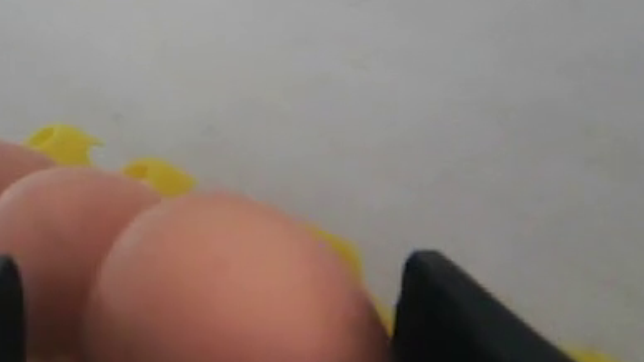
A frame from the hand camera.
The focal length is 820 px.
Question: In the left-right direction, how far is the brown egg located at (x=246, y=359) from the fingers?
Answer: 0.004 meters right

